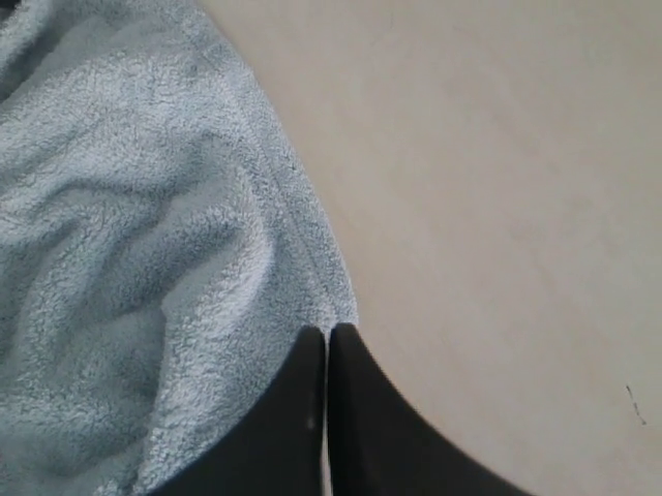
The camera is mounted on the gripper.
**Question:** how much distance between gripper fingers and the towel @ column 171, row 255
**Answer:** 172 mm

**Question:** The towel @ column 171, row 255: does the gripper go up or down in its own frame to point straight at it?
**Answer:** down

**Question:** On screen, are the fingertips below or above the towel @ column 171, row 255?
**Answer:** below

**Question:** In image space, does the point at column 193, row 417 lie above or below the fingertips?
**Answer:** below

